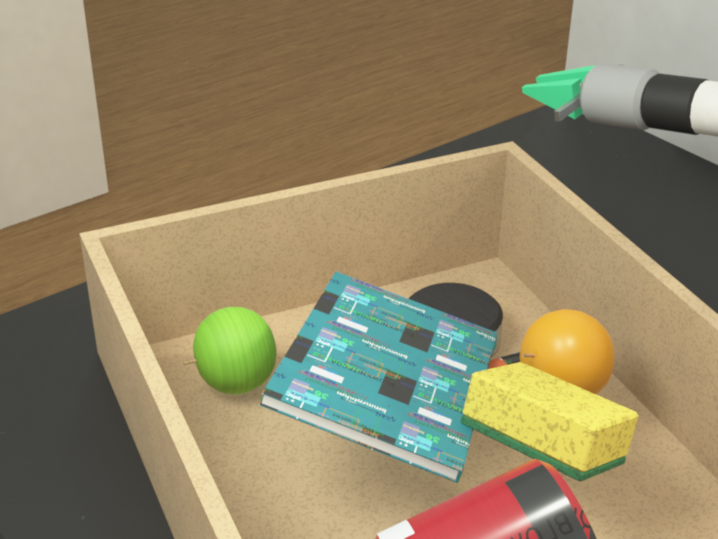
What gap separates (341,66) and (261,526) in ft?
7.62

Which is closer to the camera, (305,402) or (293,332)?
(305,402)

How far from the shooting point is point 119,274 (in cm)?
92.7

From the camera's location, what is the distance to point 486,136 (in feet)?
4.30

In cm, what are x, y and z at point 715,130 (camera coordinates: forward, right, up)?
(98.3, 30.9, 12.1)

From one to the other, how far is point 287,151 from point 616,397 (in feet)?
5.81

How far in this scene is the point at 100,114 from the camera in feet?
9.07

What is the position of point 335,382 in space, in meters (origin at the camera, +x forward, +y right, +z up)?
(0.780, -0.016, -0.078)

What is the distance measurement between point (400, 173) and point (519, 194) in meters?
0.12

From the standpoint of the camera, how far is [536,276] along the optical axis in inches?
40.66

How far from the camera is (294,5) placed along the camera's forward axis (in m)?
3.37

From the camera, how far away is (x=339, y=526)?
806mm

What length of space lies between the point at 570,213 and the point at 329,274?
0.22m

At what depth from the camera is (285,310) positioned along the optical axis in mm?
1020

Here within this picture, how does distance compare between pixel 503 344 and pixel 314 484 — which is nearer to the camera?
pixel 314 484

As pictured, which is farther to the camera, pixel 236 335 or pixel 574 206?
pixel 574 206

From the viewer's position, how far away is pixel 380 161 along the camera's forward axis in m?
2.58

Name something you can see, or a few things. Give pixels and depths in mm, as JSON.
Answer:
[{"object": "book", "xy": [383, 375], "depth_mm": 807}]
